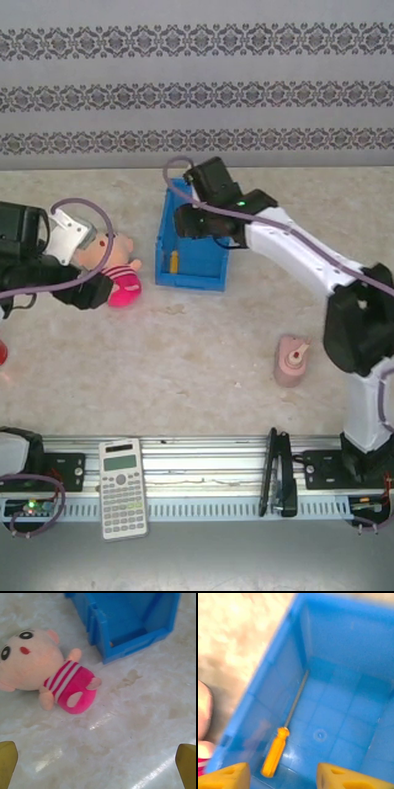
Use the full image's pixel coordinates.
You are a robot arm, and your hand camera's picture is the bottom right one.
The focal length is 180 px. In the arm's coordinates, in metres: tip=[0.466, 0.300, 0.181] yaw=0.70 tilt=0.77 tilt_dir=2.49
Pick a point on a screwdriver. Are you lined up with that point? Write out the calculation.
Screwdriver: at (277, 748)
Where the gripper would land if lowered straight down: (307, 763)
Error right in the image ≈ -0.039 m
Error up in the image ≈ 0.020 m
Image right, in the arm's axes = (cos(yaw), sin(yaw)) = (cos(0.70), sin(0.70)) = (0.765, 0.644)
Image up, in the arm's axes = (-sin(yaw), cos(yaw)) = (-0.644, 0.765)
Move = error right × image right + error up × image up = -0.039 × (0.765, 0.644) + 0.020 × (-0.644, 0.765) = (-0.043, -0.010) m
Goal = tip + move = (0.466, 0.300) + (-0.043, -0.010) = (0.423, 0.290) m
Distance to move = √((-0.043)² + (-0.010)²) = 0.044 m
Lined up (within 0.02 m)? 0.044 ≥ 0.02, so no
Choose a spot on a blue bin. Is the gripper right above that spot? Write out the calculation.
Blue bin: at (350, 652)
Where the gripper would land if lowered straight down: (307, 763)
Error right in the image ≈ 0.065 m
Error up in the image ≈ 0.136 m
Image right, in the arm's axes = (cos(yaw), sin(yaw)) = (cos(0.70), sin(0.70)) = (0.765, 0.644)
Image up, in the arm's axes = (-sin(yaw), cos(yaw)) = (-0.644, 0.765)
Move = error right × image right + error up × image up = 0.065 × (0.765, 0.644) + 0.136 × (-0.644, 0.765) = (-0.038, 0.146) m
Goal = tip + move = (0.466, 0.300) + (-0.038, 0.146) = (0.428, 0.446) m
Distance to move = √((-0.038)² + 0.146²) = 0.151 m
Lined up (within 0.02 m)? 0.151 ≥ 0.02, so no
